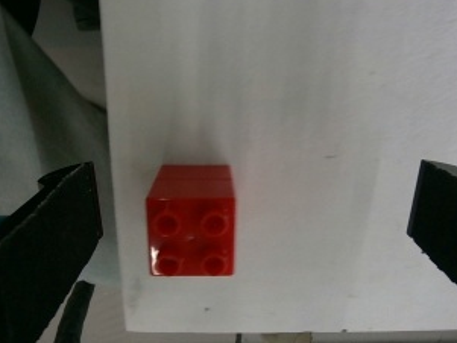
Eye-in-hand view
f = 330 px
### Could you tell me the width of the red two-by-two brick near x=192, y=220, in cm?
The width of the red two-by-two brick near x=192, y=220 is 3.0 cm.

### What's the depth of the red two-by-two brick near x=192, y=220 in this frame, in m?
In camera coordinates, the red two-by-two brick near x=192, y=220 has a depth of 0.114 m.

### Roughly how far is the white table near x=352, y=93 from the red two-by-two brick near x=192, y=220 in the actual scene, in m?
The segment joining the white table near x=352, y=93 and the red two-by-two brick near x=192, y=220 has a length of 0.089 m.

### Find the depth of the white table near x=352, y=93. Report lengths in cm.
The camera is separated from the white table near x=352, y=93 by 14.3 cm.

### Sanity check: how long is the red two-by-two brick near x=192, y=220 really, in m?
Taking its longest dimension, the red two-by-two brick near x=192, y=220 measures about 0.045 m.

